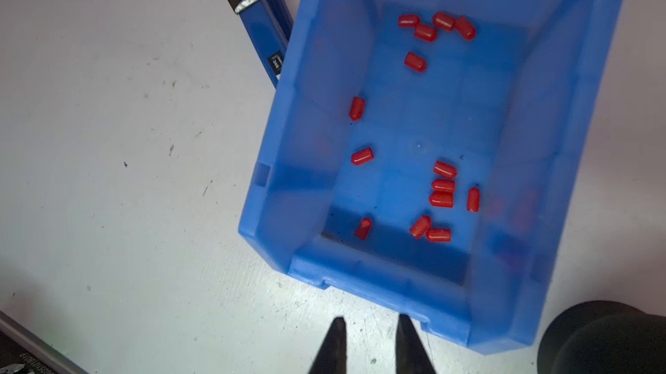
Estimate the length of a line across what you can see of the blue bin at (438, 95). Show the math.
Actual size ≈ 15.8 cm
Edges: (286, 56), (585, 134)
Size in pixels = √((585 − 286)² + (134 − 56)²) = 309 px
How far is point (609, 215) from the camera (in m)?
0.227
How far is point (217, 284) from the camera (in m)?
0.283
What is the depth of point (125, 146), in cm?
31.3
